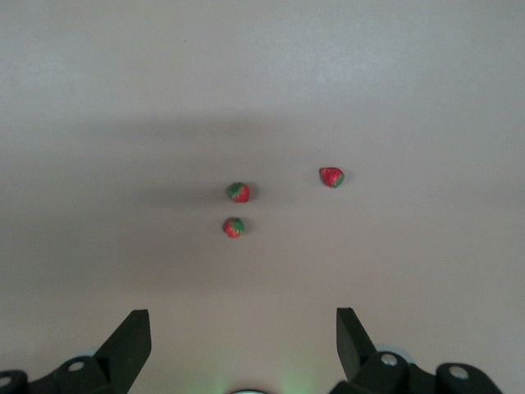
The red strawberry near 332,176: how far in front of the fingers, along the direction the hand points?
Counting only the direction the gripper points, the red strawberry near 332,176 is ahead of the jaw tips by 0.330 m.

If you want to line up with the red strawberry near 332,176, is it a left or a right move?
The lateral correction needed for the red strawberry near 332,176 is to the right.

